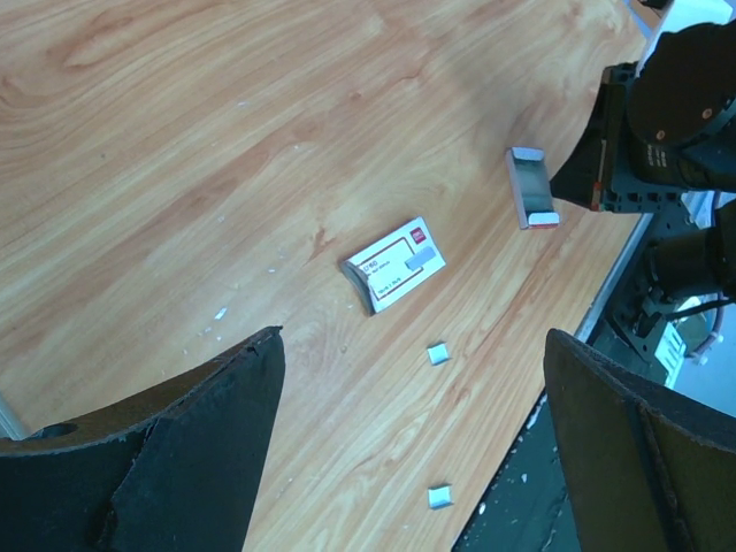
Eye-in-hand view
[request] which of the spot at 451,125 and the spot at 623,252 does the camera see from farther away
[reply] spot at 623,252
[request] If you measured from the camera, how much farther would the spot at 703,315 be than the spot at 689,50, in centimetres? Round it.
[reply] 29
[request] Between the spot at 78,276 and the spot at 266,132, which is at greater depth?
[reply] spot at 266,132
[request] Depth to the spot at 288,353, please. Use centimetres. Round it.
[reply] 29
